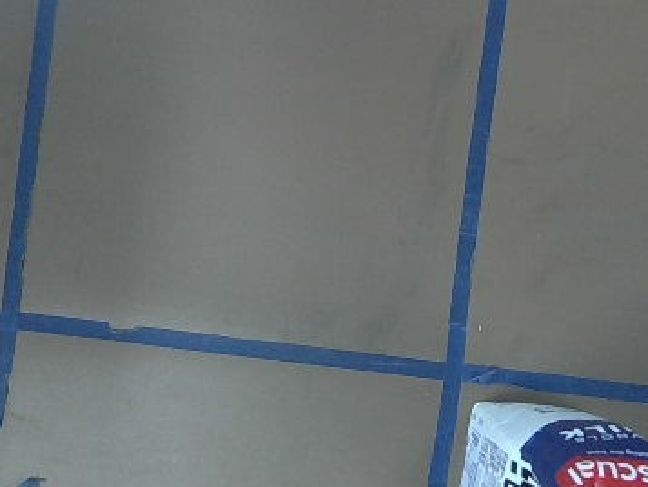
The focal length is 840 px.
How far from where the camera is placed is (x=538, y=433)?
34.8cm

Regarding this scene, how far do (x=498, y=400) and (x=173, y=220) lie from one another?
20.4 centimetres

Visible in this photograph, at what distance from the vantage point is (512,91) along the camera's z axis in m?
0.45

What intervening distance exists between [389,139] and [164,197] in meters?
0.13

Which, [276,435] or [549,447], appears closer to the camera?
[549,447]

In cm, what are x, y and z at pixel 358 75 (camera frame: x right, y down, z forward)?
(1.9, -9.2, 46.2)

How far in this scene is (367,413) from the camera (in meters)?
0.46

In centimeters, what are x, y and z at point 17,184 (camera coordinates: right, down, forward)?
(-16.6, -3.2, 47.8)

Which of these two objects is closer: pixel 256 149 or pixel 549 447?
pixel 549 447

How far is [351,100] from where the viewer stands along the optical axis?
1.516 ft

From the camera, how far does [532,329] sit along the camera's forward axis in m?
0.46

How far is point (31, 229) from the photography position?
0.48 meters

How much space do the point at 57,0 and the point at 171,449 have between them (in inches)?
9.93

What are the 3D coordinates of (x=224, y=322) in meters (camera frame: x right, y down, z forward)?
(-0.054, 0.043, 0.470)

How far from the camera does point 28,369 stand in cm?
47.9

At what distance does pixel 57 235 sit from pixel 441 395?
0.748ft

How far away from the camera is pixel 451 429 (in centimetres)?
46.0

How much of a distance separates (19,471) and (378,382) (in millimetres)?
203

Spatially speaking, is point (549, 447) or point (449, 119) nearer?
point (549, 447)

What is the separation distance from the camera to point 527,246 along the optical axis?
17.91 inches
